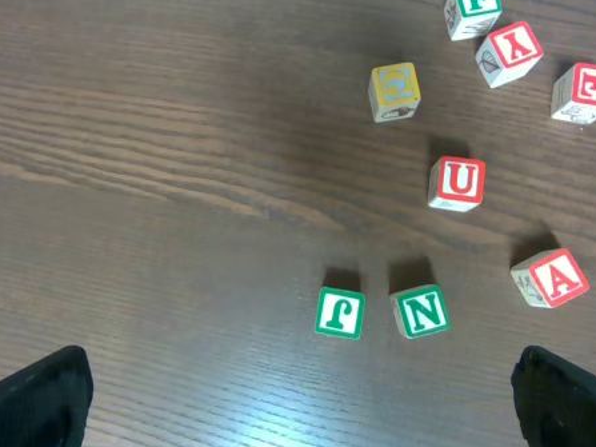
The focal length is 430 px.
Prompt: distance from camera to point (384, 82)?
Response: 31.1cm

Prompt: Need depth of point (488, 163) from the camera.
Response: 32.7cm

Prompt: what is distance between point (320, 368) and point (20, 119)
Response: 31.7cm

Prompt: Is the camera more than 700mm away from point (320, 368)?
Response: no

